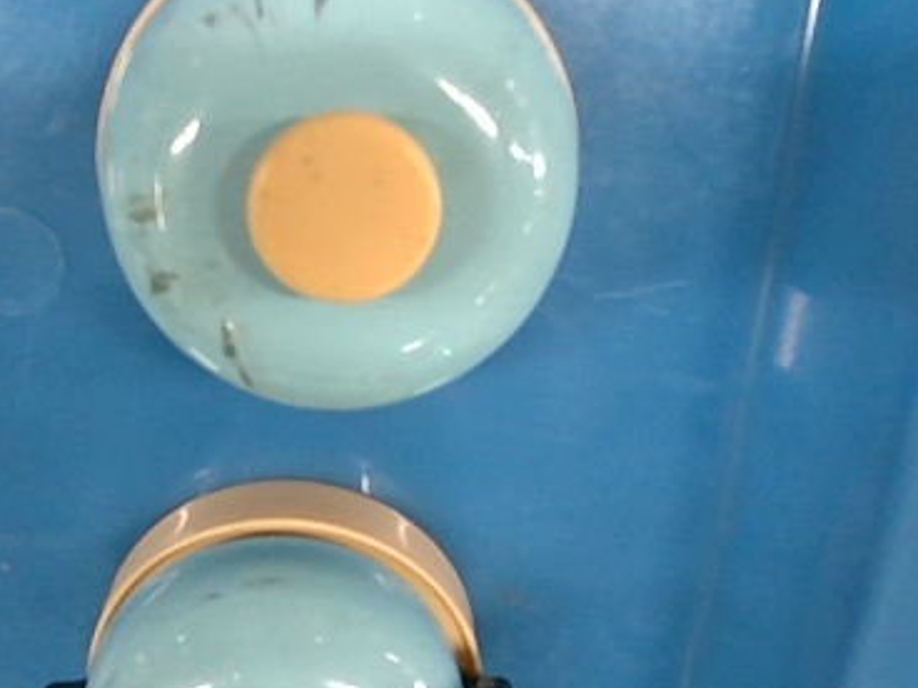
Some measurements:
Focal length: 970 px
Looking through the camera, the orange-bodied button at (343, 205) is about 9.9 cm away.
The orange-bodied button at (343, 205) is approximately 2.0 cm in width.
